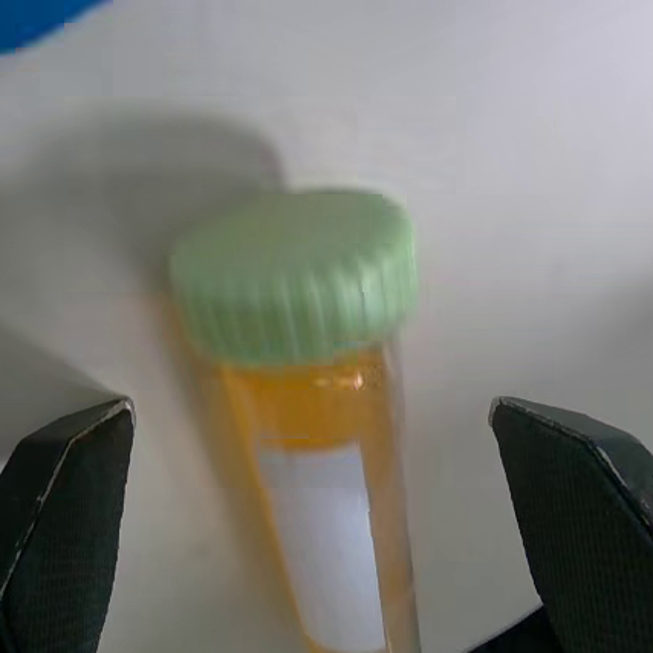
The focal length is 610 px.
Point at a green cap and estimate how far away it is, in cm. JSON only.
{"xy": [298, 277], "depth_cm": 7.3}
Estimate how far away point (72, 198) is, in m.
0.09
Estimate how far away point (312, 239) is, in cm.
8.1
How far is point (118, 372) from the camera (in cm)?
9.9
